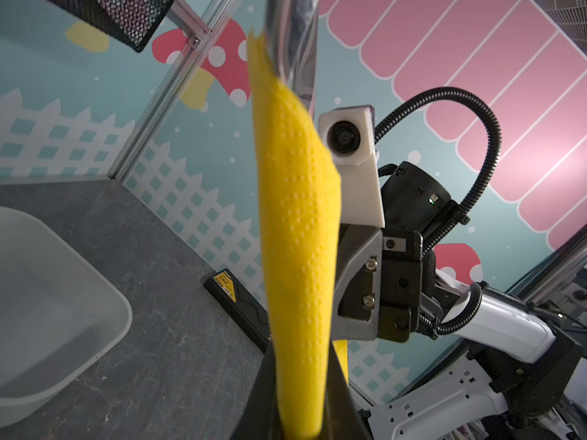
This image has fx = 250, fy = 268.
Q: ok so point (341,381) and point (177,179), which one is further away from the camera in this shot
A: point (177,179)
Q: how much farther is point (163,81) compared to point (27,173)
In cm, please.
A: 11.5
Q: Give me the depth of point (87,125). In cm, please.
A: 55.0
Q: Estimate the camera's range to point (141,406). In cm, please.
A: 35.2
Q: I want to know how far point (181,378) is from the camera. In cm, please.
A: 41.5
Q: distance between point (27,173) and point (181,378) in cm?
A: 49.9
